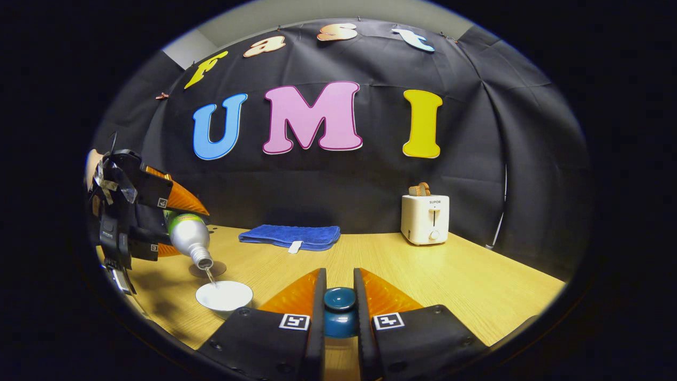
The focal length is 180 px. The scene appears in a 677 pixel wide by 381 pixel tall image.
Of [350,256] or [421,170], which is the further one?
[421,170]

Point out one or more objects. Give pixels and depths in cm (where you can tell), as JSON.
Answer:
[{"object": "coaster", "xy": [219, 269], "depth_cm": 30.6}, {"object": "folded blue towel", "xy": [290, 236], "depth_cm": 60.3}, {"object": "bottle", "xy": [189, 236]}, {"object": "white toaster", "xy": [425, 218], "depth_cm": 46.1}, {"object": "dark teal teacup lid", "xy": [339, 306], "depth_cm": 8.3}, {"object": "cup", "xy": [224, 295]}]

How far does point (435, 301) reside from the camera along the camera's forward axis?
188 millimetres

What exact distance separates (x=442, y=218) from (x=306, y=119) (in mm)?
626

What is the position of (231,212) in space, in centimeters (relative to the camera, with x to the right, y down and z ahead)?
(-52.2, 11.6, 72.3)

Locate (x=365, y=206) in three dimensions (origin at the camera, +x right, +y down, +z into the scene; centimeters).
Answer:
(11.1, 7.5, 68.7)

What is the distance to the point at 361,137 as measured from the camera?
622mm

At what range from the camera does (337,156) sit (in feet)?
2.121

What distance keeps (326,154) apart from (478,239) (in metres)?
0.781

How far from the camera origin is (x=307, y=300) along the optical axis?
3.29 inches

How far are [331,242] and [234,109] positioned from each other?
2.548ft

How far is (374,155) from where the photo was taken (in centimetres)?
63.6

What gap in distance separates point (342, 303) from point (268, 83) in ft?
2.846

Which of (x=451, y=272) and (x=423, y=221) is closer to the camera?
(x=451, y=272)

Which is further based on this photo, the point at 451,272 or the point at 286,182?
the point at 286,182

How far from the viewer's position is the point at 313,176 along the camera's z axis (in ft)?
2.196

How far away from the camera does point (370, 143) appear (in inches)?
24.62

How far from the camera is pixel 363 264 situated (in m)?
0.392
